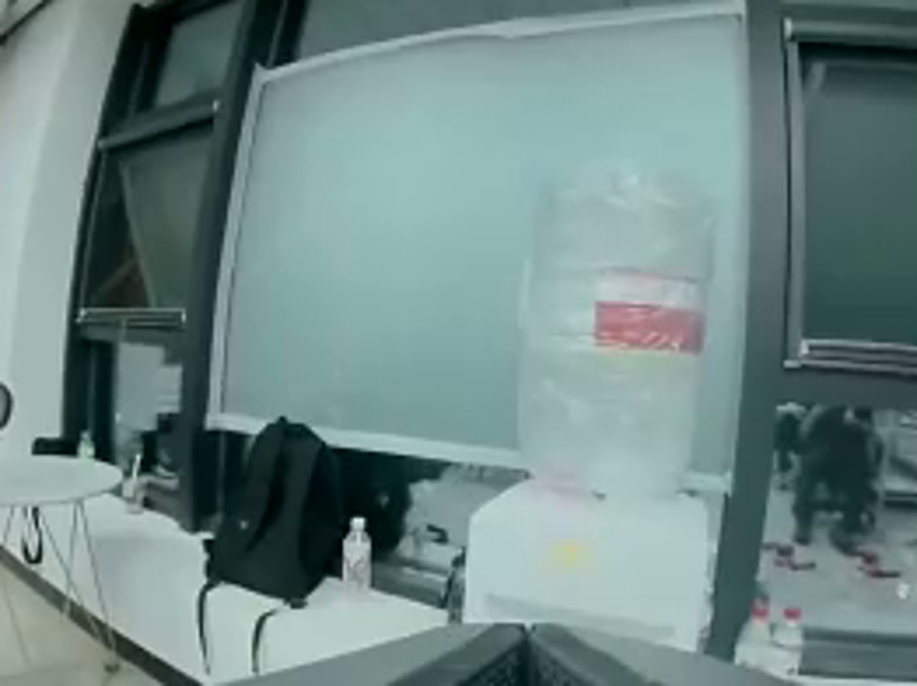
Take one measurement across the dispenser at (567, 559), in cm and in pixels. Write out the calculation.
Physical span: about 30.1 cm
Opposite edges: (466, 550), (710, 574)
Apparent span = sqrt((710 - 466)^2 + (574 - 550)^2) = 245 px
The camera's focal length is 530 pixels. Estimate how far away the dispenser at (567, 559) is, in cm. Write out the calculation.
Distance = focal length * physical span / apparent span = 530 * 30.1 / 245 = 65.1 cm
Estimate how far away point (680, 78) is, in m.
1.205
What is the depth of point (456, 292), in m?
1.384
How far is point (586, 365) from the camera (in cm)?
64.8
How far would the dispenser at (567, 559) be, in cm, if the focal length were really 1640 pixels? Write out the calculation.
Distance = focal length * physical span / apparent span = 1640 * 30.1 / 245 = 201.5 cm
